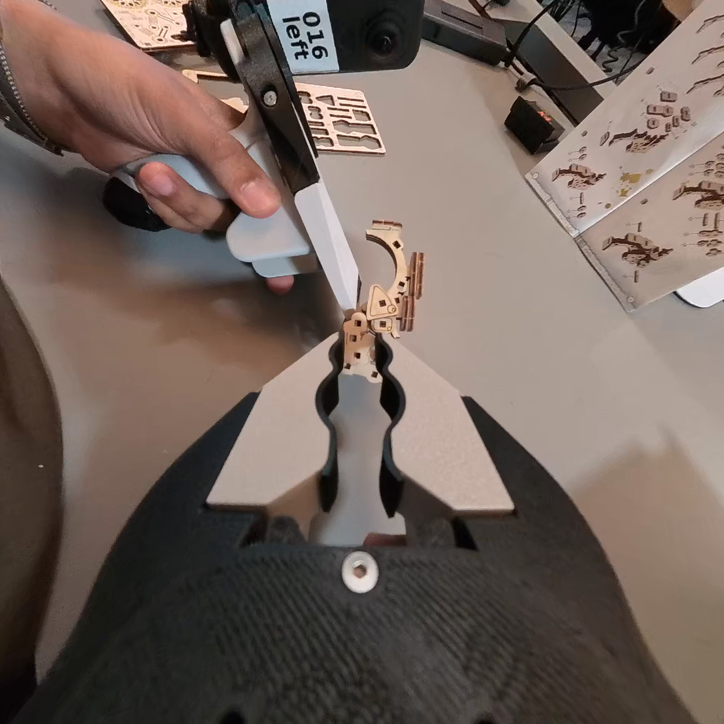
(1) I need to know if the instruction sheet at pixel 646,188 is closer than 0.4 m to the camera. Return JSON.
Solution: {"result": true}
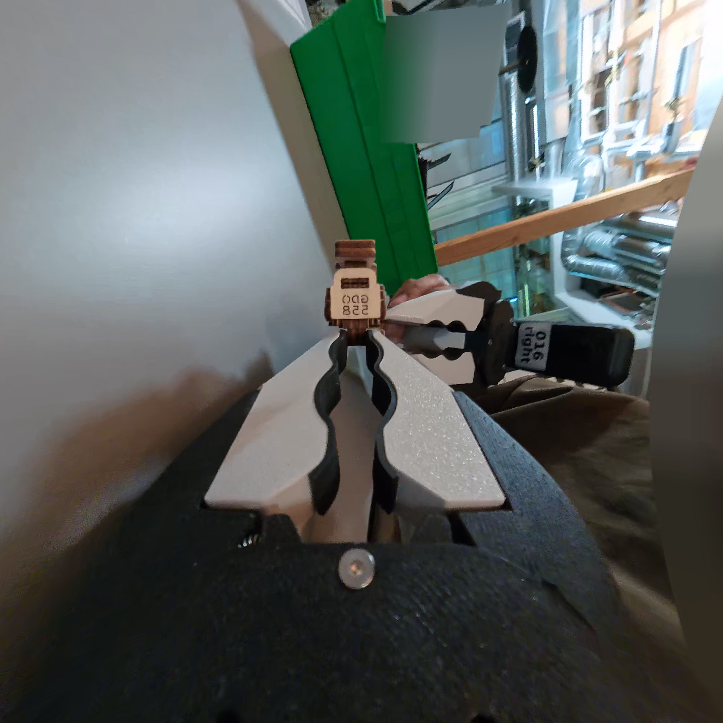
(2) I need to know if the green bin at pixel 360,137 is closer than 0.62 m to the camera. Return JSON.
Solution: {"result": true}
